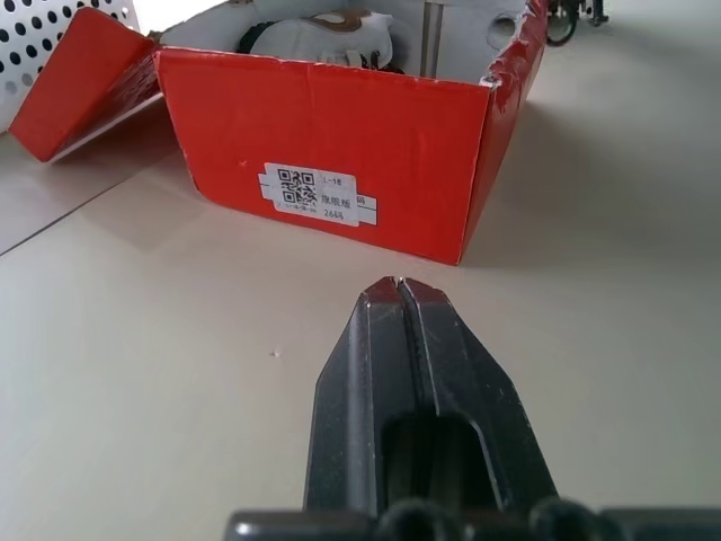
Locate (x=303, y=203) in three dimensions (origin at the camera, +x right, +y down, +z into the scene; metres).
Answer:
(-0.027, -0.033, 0.211)

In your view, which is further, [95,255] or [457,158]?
[95,255]

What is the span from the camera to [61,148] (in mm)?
258

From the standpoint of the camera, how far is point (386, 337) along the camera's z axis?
7.1 cm

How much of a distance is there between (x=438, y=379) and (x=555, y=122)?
11.26 inches

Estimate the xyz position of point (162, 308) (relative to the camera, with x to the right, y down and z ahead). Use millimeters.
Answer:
(-83, 15, 185)

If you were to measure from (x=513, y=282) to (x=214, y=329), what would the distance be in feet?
0.416

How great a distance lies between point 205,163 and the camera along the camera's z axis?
219 mm

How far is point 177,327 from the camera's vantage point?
178 millimetres

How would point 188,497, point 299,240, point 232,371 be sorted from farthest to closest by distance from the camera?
point 299,240 → point 232,371 → point 188,497

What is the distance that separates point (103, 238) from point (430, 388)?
0.689 feet

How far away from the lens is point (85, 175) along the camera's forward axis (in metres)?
0.260

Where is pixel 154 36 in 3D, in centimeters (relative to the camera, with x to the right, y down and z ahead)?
(-8.8, -10.1, 18.8)

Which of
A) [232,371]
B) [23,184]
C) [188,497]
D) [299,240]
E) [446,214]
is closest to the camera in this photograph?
[188,497]

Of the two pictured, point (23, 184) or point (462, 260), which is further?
point (23, 184)

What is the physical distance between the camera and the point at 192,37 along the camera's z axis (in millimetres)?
205

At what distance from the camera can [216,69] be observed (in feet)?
0.593

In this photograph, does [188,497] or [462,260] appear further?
[462,260]

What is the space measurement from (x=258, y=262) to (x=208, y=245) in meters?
0.029

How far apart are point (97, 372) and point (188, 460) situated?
0.177 feet

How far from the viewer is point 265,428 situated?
0.147 m

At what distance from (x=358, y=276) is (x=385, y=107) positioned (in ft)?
0.234

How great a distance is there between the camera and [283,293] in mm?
190
